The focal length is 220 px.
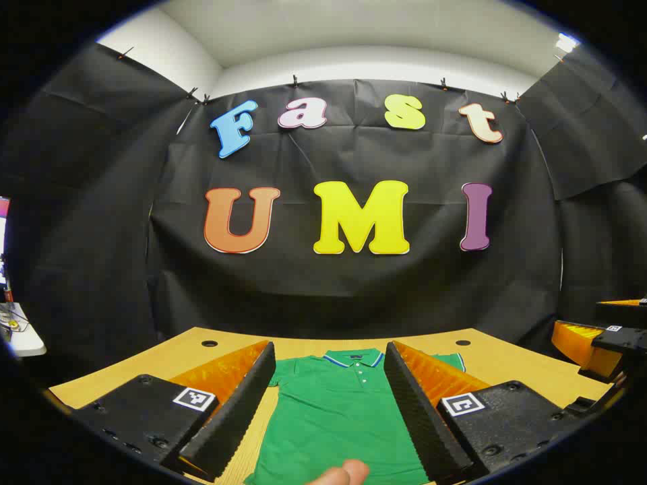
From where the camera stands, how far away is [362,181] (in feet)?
2.50

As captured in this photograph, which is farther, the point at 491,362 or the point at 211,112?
the point at 211,112

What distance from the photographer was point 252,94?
2.633ft

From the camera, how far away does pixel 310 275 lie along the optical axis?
0.76 meters

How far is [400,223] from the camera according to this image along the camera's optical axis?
2.457 feet

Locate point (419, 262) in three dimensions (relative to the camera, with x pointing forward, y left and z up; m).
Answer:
(0.731, -0.351, -0.082)

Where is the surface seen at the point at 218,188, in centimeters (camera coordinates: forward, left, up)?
(78.2, 42.7, 24.8)

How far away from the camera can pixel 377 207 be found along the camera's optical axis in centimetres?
75.6

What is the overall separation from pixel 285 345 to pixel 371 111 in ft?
3.55

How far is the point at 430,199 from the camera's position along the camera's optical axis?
74.0 centimetres

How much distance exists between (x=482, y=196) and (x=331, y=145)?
2.104ft

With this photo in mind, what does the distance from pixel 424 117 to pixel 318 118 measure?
19.14 inches

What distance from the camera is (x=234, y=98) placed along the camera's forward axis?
0.80 meters

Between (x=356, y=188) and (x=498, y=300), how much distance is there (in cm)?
78.7

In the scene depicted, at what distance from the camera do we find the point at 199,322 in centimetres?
74.6

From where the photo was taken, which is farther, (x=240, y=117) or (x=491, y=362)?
(x=240, y=117)
